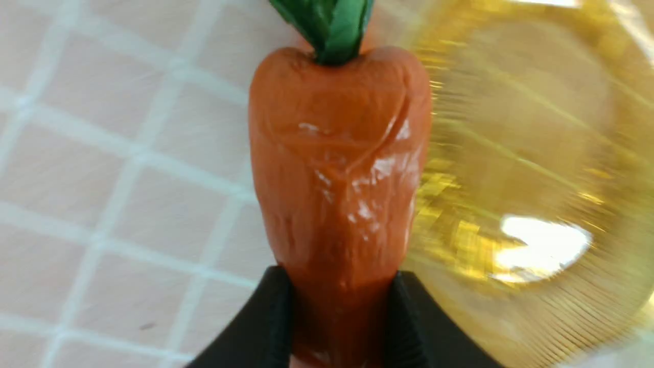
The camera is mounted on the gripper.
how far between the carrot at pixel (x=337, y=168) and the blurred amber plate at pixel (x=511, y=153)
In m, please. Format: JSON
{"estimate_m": 0.20}
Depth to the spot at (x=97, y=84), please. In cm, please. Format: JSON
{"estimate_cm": 18}
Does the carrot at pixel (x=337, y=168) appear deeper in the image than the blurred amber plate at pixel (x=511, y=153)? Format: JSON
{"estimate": false}
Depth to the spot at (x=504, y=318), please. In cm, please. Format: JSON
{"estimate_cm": 27}
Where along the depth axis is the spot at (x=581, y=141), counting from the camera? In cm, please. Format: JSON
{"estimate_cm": 28}
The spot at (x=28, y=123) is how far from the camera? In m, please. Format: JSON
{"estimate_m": 0.18}
